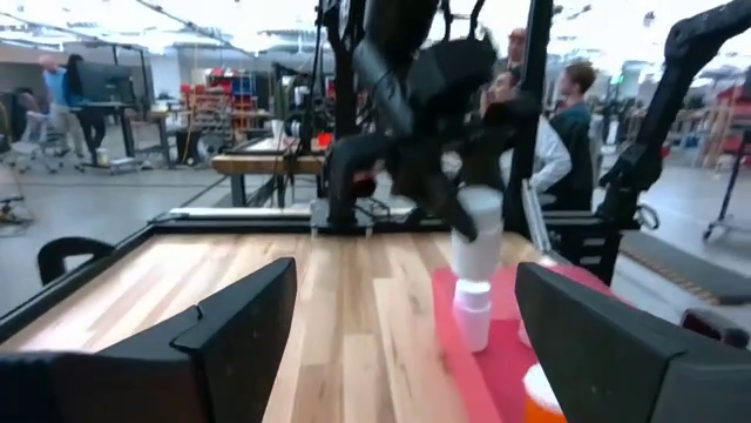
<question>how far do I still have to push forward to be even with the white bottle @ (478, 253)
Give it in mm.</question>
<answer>182 mm</answer>
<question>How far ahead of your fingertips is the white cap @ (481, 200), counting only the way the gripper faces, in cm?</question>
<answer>18.6 cm</answer>
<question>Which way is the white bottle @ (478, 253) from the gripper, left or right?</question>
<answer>right</answer>
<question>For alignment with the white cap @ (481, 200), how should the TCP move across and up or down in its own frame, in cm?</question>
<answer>right 7.0 cm, down 3.5 cm</answer>
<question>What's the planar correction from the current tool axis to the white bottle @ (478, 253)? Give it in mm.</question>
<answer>right 70 mm, down 78 mm</answer>
